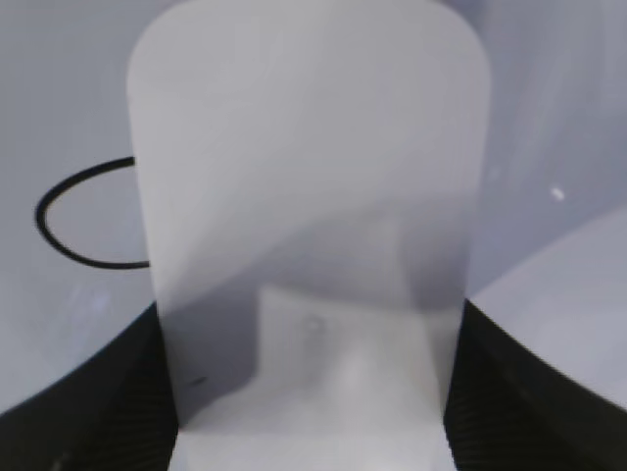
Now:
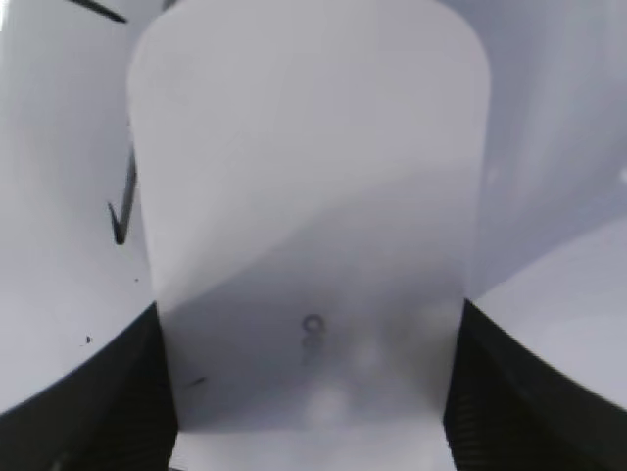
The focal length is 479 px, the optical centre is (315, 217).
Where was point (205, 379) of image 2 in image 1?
moved
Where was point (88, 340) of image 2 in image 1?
out of view
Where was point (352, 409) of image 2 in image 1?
hidden
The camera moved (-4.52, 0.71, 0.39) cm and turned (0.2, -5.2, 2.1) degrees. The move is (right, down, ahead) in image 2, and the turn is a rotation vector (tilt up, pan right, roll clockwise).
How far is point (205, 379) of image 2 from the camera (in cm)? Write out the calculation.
Same point in image 1: it moved, so can't triangulate
Depth by eye ≈ 10.2 cm
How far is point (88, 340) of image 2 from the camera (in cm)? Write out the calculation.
Same point in image 1: out of view, so can't triangulate
Depth by eye ≈ 15.5 cm
